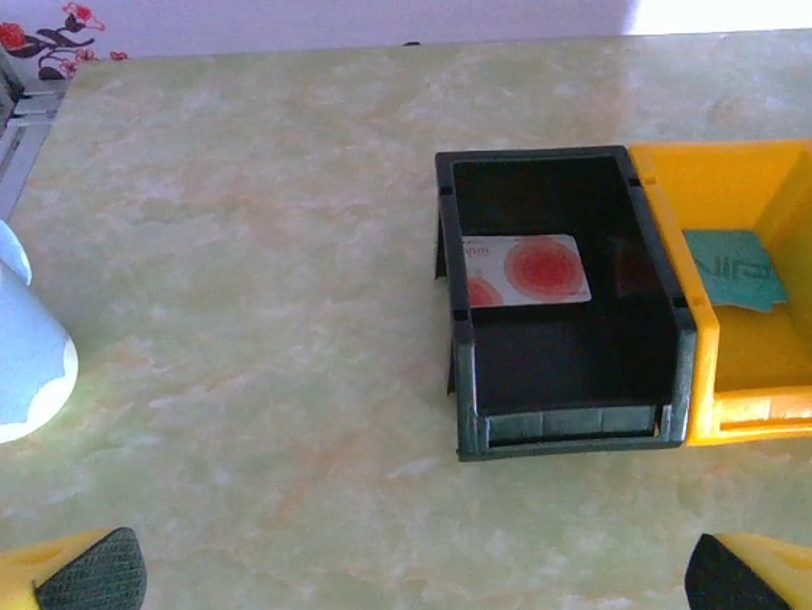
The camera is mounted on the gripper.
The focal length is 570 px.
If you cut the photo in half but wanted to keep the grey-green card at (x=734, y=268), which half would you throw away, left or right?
Left.
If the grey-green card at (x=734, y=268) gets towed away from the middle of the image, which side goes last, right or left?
Left.
